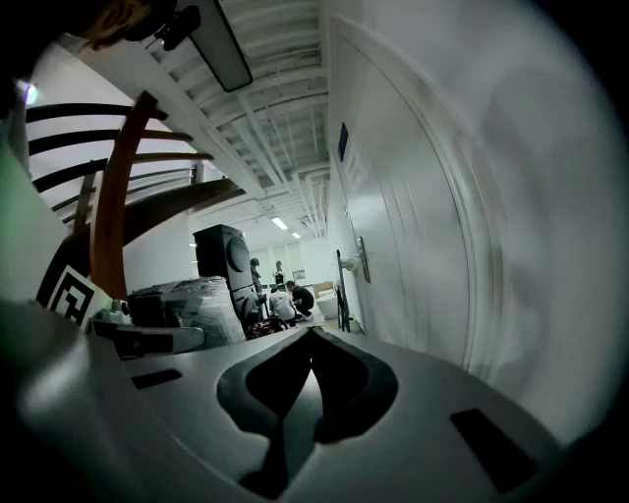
measured depth of the surface at (276, 153) (meters): 1.77
distance from camera to the surface at (238, 254) (meters): 1.83
direct distance the surface at (276, 153)–the surface at (321, 273) (meters): 3.52
the surface at (321, 273) depth estimate (meters): 4.58
estimated 3D distance, the surface at (258, 325) to the surface at (250, 325) (meters): 0.38
